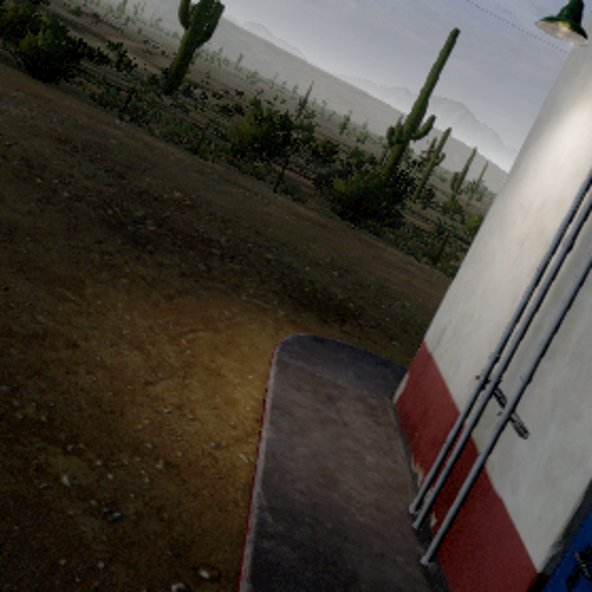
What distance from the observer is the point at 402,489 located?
18.9 ft

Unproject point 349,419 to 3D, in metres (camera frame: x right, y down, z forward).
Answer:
(0.51, 1.13, 6.58)

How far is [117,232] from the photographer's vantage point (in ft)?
28.7

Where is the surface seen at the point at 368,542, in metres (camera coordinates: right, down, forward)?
(0.51, 1.65, 4.86)

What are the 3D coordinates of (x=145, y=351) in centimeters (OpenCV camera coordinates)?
(-130, 45, 606)

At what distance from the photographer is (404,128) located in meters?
37.8

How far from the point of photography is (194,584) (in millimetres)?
3904

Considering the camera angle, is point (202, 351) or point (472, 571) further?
point (202, 351)

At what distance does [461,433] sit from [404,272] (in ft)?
34.2

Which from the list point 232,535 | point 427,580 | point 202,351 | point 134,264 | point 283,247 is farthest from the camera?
point 283,247

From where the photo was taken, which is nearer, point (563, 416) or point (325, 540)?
point (563, 416)

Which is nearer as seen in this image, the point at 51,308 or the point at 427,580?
the point at 427,580

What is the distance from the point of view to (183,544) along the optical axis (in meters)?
4.16

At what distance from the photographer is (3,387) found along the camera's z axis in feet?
15.3

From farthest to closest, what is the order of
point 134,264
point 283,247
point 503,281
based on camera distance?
point 283,247
point 134,264
point 503,281

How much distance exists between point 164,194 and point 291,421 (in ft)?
22.1

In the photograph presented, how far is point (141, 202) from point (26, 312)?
5.06 m

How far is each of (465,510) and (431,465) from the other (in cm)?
88

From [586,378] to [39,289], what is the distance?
459 centimetres

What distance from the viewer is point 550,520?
3.86 metres

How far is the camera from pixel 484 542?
14.7 feet

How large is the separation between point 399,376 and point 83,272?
3.86m

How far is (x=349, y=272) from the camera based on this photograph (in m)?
12.5
